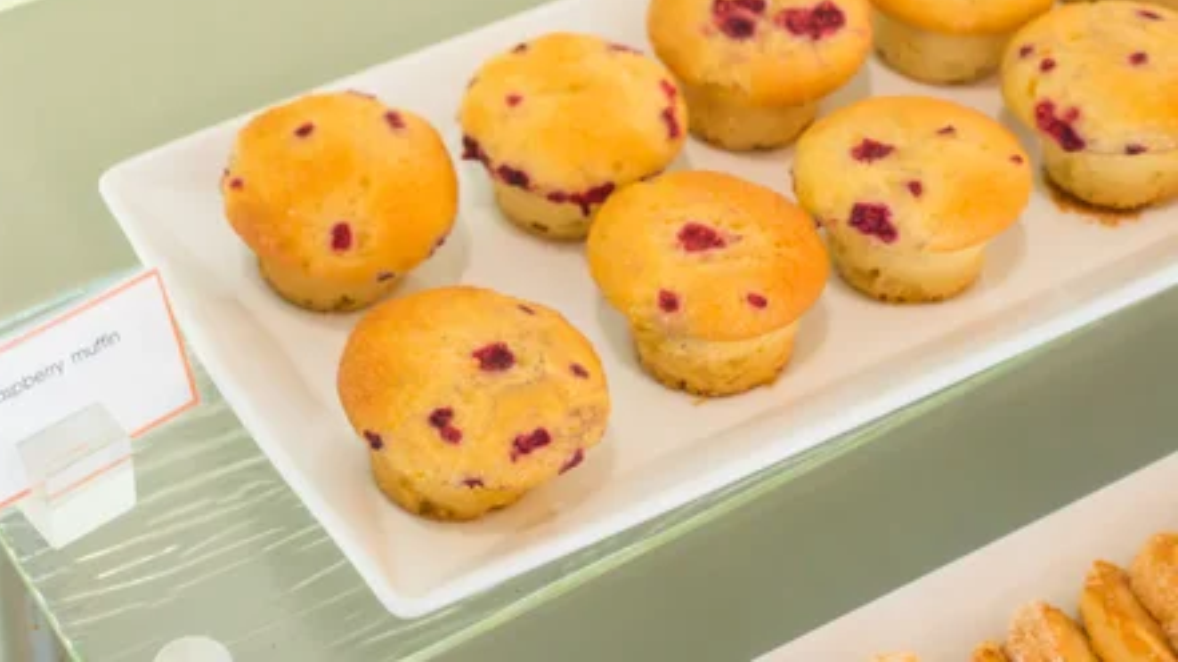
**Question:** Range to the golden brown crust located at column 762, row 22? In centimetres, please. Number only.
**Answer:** 97.7

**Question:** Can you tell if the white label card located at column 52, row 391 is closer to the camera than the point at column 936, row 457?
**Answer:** yes

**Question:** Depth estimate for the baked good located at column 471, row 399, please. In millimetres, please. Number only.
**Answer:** 867

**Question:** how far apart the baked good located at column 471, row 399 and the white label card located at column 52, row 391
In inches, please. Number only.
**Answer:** 4.8

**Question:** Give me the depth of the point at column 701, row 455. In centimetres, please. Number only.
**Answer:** 89.2

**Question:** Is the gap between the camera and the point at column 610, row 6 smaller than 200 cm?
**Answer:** yes

